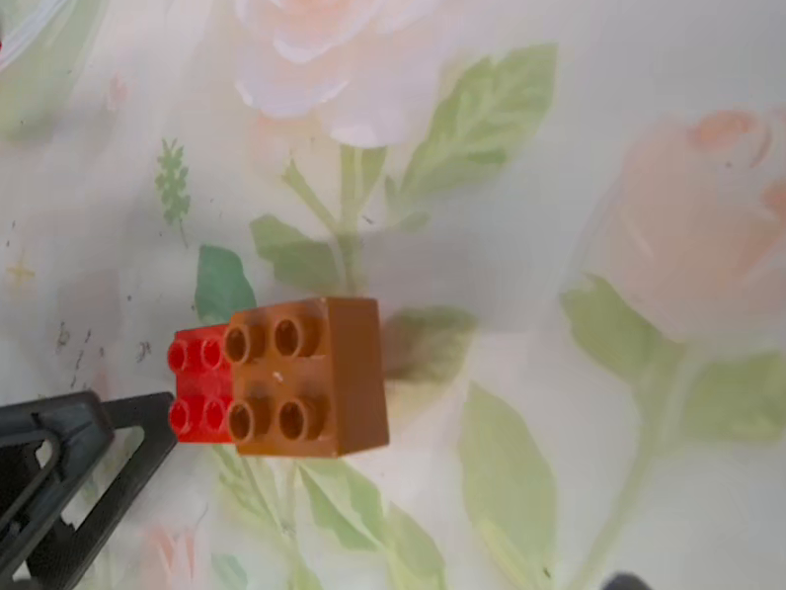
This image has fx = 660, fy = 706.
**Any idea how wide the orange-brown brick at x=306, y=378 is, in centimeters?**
~4 cm.

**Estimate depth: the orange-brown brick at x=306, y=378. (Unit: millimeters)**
~179 mm.

